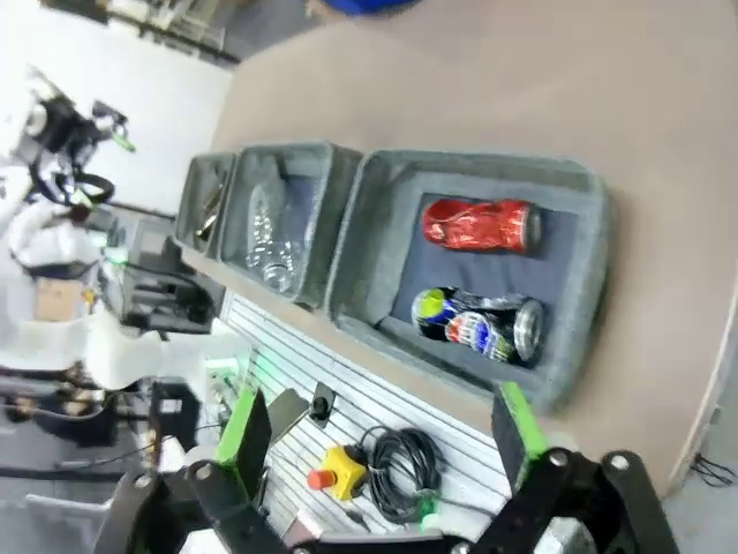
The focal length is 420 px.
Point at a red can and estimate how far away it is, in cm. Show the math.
Pixel: (454, 224)
Edges: (481, 250), (482, 204)
Apparent size = √((482 - 481)² + (250 - 204)²) = 46 px
Real size ≈ 4.7 cm
Depth = focal length × real size / apparent size = 420 × 4.7 / 46 = 42.9 cm
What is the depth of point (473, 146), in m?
0.486
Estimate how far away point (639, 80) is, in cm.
34.0
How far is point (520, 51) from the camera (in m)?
0.448
